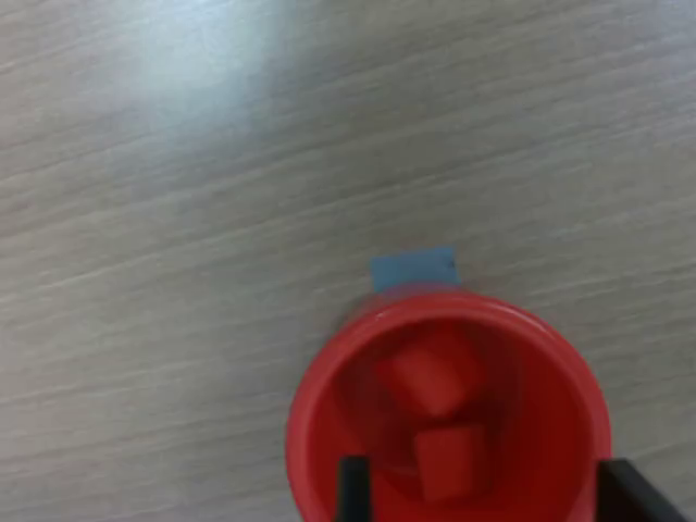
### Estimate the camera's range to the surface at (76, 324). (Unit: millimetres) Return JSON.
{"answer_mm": 269}

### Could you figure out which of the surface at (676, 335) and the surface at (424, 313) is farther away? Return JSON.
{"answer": "surface at (676, 335)"}

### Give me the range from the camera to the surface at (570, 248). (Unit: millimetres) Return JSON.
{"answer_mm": 262}

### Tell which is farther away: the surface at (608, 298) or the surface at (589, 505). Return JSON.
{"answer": "surface at (608, 298)"}

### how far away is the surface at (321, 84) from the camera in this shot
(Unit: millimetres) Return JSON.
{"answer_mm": 254}

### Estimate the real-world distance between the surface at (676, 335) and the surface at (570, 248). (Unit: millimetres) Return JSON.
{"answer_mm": 55}

